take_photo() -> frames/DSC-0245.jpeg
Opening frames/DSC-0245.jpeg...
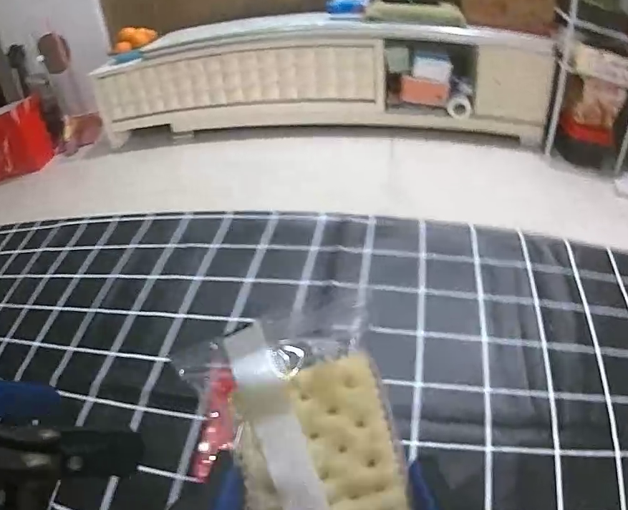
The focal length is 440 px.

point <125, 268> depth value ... 0.43 m
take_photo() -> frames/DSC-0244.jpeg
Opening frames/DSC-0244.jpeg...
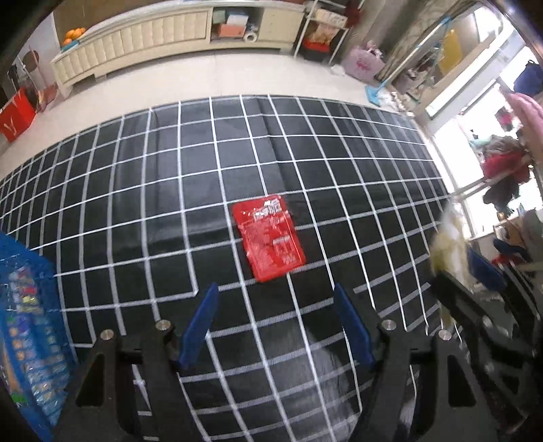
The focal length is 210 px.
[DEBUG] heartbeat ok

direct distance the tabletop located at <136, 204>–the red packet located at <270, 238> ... 0.17 m
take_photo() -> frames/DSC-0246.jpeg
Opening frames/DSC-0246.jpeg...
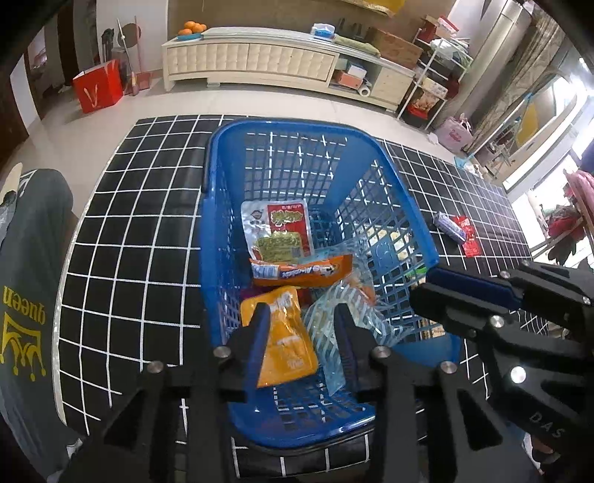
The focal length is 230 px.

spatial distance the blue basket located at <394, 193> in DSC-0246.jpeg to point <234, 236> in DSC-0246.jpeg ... 0.19 m
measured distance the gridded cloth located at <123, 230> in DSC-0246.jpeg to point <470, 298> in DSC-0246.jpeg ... 0.36 m
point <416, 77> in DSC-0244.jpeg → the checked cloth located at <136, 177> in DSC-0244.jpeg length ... 2.41 m
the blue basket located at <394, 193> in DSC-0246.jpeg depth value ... 0.20 m
